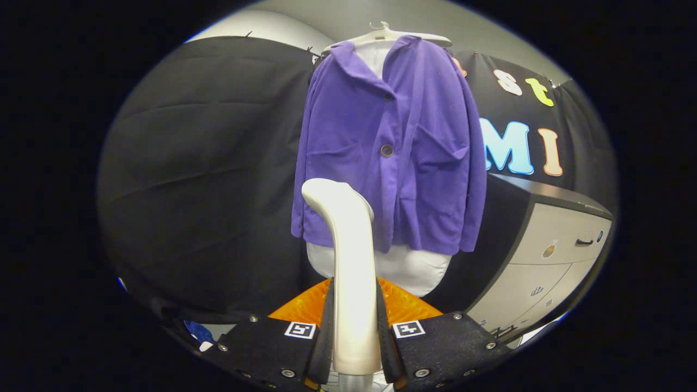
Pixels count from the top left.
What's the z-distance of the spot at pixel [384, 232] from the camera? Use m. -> Approximately 0.287 m.
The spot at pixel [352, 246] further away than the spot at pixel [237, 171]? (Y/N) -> N
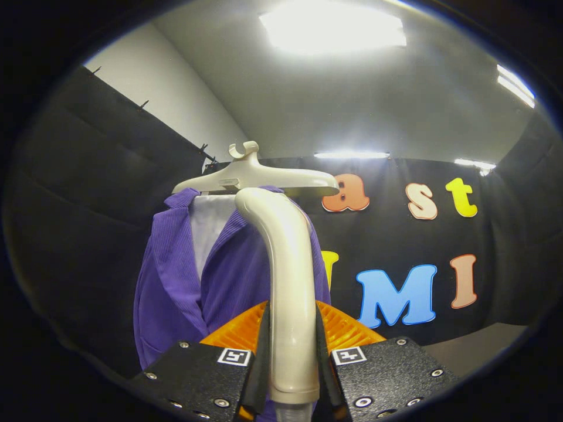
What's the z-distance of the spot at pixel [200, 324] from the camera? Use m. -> Approximately 0.199 m.
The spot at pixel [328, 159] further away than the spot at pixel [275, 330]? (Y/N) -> Y
